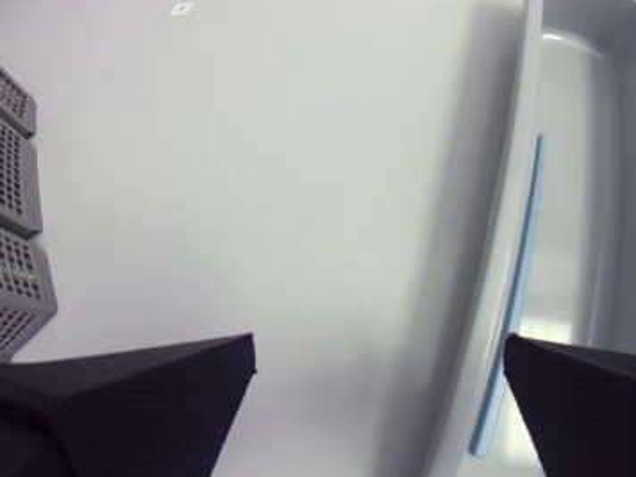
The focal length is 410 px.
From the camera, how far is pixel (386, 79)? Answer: It's about 23.3 cm away.
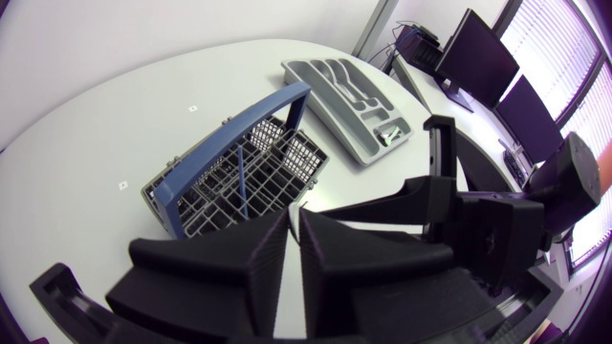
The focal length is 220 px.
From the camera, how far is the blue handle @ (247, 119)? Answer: It's about 17.9 cm away.
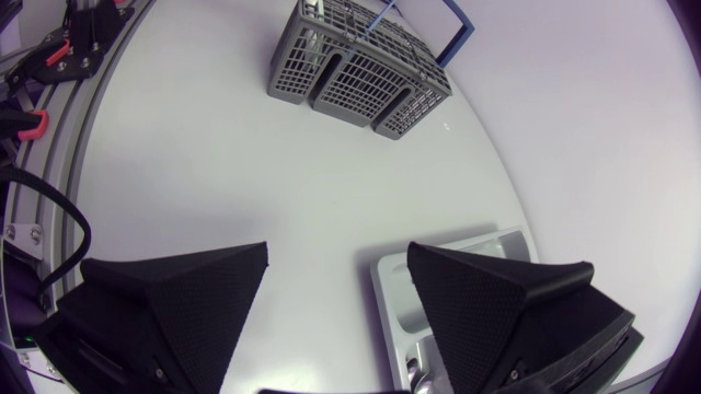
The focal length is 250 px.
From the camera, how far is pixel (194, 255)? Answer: It's about 6.2 cm away.
